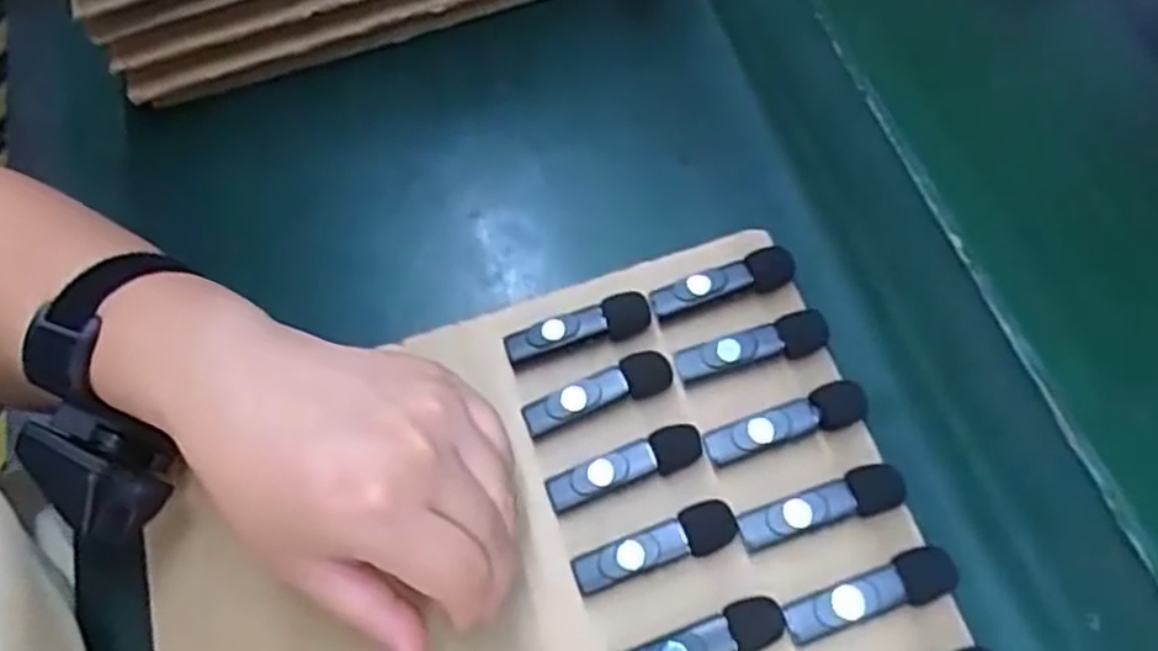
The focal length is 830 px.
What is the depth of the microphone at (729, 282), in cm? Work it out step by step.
Opposite edges: (651, 307), (794, 261)
True size across the line of sight ≈ 6.6 cm
Size in the image = √((794 - 651)² + (307 - 261)²) = 150 px
Distance from the camera = focal length · true size / size in the image = 830 · 6.6 / 150 = 36.5 cm
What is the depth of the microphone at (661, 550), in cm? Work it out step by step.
Opposite edges: (576, 583), (733, 516)
True size across the line of sight ≈ 6.7 cm
Size in the image = √((733 - 576)² + (583 - 516)²) = 171 px
Distance from the camera = focal length · true size / size in the image = 830 · 6.7 / 171 = 32.5 cm
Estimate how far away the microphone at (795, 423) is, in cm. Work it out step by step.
Opposite edges: (704, 447), (865, 396)
True size across the line of sight ≈ 6.9 cm
Size in the image = √((865 - 704)² + (447 - 396)²) = 169 px
Distance from the camera = focal length · true size / size in the image = 830 · 6.9 / 169 = 33.9 cm
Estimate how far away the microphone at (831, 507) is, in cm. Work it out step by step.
Opposite edges: (739, 531), (903, 479)
True size across the line of sight ≈ 6.7 cm
Size in the image = √((903 - 739)² + (531 - 479)²) = 172 px
Distance from the camera = focal length · true size / size in the image = 830 · 6.7 / 172 = 32.3 cm
